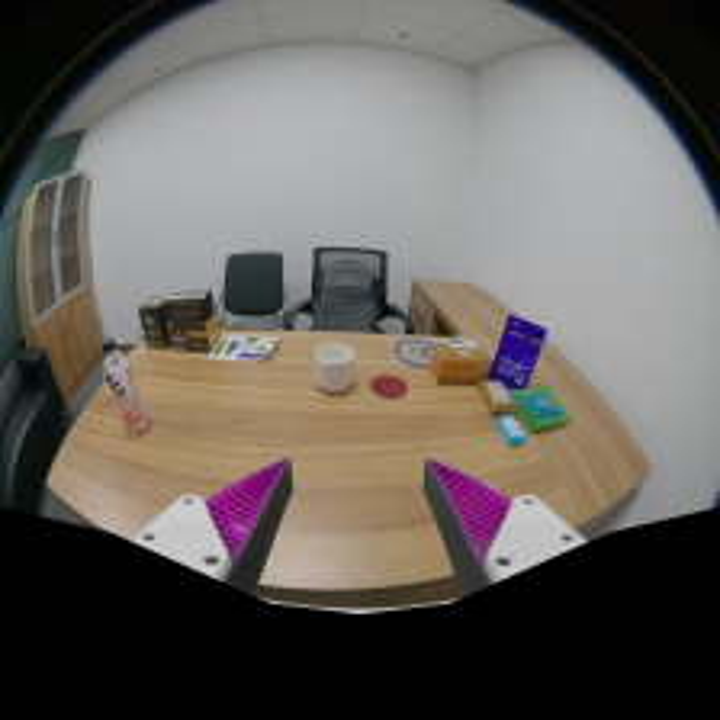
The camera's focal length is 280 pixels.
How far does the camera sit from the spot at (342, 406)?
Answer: 23.7 inches
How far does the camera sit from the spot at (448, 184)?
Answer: 63.3 inches
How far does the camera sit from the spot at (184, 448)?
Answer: 17.4 inches
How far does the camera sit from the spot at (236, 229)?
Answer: 64.1 inches
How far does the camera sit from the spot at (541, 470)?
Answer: 18.1 inches
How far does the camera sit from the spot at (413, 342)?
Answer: 35.1 inches
